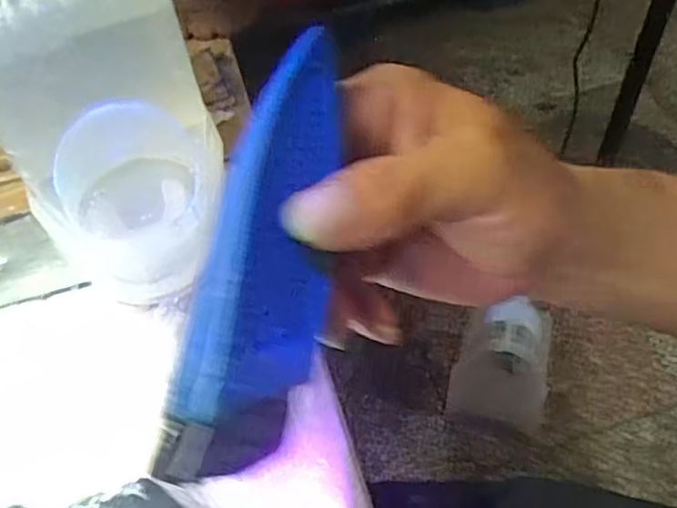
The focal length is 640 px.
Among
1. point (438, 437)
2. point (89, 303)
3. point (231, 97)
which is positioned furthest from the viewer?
point (438, 437)

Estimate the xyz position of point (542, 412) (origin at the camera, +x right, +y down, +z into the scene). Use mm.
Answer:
(337, 262, 1057)

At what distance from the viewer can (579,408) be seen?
1.054m

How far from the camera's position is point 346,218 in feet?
0.601

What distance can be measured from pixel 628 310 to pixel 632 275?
23mm

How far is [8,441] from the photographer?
396 mm

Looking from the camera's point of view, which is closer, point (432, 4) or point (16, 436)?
point (16, 436)

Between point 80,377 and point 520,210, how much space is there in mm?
326

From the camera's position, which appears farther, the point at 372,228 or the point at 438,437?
the point at 438,437

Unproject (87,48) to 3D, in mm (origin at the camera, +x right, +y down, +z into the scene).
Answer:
(-149, -122, 380)

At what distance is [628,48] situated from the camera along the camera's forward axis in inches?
60.31

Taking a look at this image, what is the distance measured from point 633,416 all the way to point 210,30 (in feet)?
2.924

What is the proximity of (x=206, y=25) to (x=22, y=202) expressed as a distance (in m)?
0.232

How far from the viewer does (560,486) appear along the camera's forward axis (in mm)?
519

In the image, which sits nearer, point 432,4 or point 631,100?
point 631,100

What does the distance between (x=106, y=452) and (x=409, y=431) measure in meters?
0.751

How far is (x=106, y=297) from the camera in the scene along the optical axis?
0.433m

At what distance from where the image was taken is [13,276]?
44.9 cm

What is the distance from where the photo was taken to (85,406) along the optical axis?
410 millimetres

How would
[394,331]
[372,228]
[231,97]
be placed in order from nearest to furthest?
[372,228]
[394,331]
[231,97]

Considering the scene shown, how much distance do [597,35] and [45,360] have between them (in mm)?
1384

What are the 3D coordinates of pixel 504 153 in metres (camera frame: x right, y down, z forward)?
(0.051, -0.031, 0.199)

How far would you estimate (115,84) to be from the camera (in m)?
0.408
